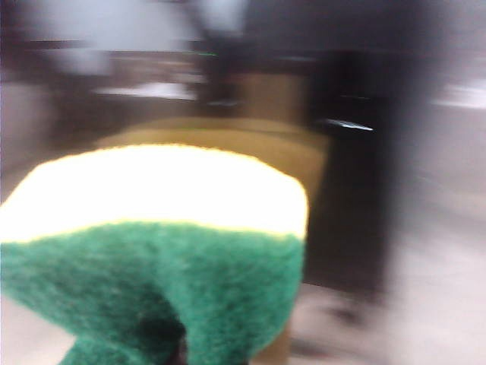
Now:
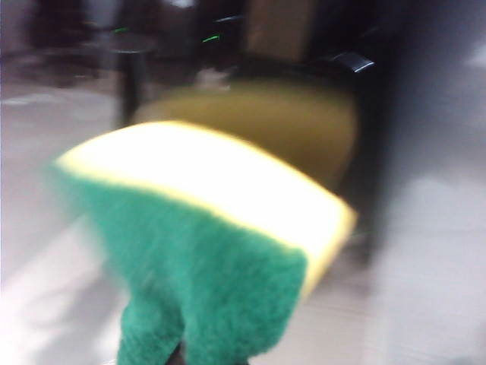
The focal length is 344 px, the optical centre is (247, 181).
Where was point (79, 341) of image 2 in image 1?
out of view
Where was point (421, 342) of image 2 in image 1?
out of view
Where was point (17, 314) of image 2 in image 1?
out of view
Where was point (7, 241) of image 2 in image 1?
out of view
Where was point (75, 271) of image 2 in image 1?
out of view
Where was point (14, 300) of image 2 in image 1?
out of view
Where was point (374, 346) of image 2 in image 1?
out of view
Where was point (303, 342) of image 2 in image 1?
out of view
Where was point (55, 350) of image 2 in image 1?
out of view
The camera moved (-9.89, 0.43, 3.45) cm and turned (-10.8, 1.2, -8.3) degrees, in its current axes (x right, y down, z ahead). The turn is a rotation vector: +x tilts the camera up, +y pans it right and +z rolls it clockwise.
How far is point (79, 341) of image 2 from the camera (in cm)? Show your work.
Match in image 1: out of view, so can't triangulate
Depth by eye: about 61.0 cm
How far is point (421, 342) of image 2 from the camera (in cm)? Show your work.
Match in image 1: out of view, so can't triangulate
Depth by eye: about 69.5 cm
